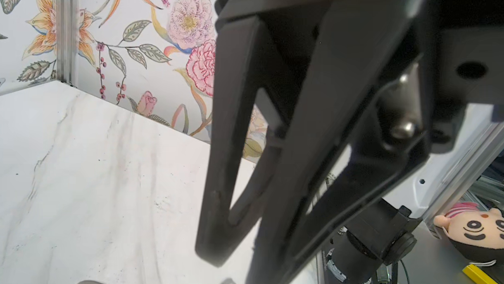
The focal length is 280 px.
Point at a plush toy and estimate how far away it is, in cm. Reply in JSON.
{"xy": [488, 238], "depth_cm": 55.1}
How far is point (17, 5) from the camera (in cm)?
60.8
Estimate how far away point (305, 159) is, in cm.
7.4
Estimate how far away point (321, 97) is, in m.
0.074
